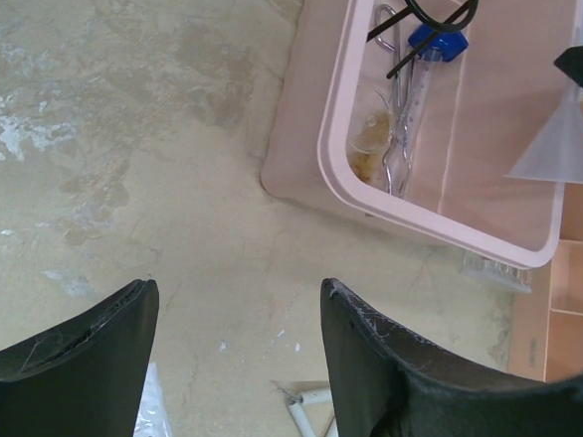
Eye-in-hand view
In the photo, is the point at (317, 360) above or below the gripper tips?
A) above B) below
B)
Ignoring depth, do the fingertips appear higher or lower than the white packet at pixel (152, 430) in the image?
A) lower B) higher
B)
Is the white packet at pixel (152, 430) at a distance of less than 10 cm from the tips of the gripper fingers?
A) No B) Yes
A)
